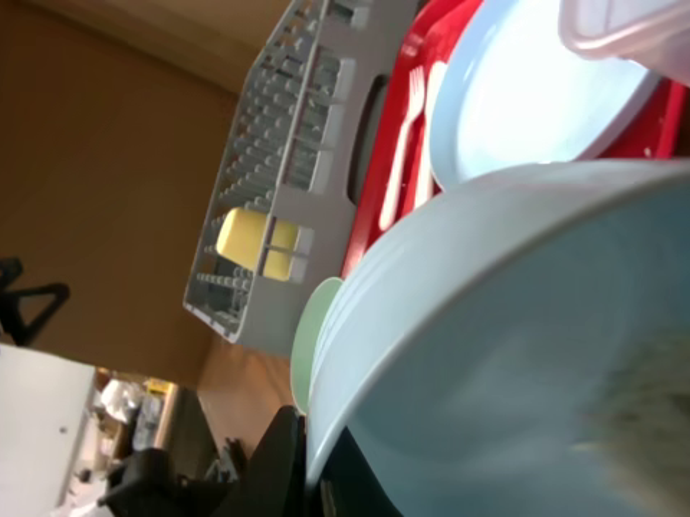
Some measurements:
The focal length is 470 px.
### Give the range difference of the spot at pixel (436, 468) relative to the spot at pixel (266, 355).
-530 millimeters

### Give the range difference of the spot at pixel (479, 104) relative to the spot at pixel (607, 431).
232 millimeters

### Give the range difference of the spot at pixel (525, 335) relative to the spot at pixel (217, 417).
-682 millimeters

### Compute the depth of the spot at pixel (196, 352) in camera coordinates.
1039 millimeters

